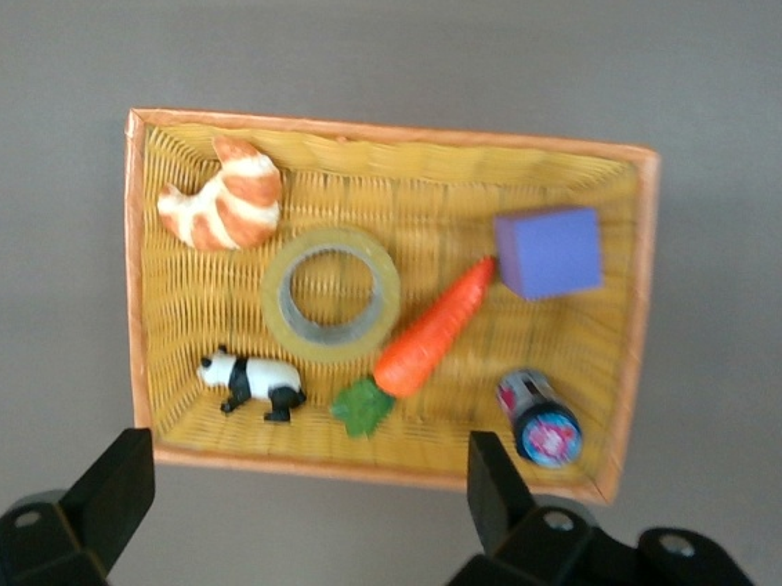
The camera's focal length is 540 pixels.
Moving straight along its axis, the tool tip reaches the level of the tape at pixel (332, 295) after 314 mm.
